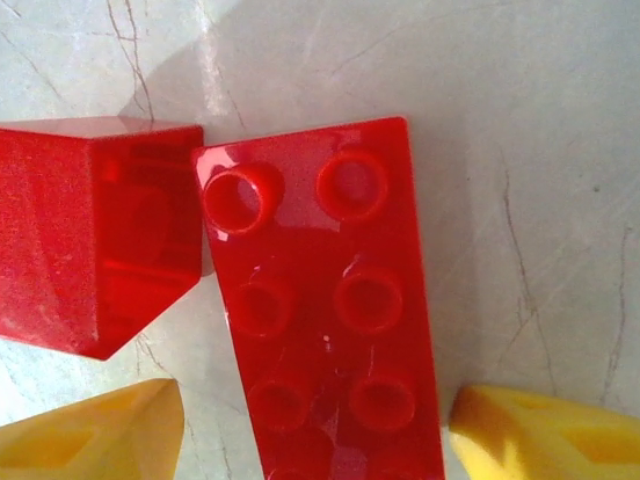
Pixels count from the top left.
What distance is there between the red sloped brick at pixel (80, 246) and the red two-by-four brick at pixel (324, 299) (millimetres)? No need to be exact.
Roughly 34 mm.
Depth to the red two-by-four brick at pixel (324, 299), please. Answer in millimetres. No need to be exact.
Roughly 68 mm.
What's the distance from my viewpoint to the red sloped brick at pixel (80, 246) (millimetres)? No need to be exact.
Roughly 60 mm.
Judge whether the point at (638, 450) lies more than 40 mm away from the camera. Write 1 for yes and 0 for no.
1
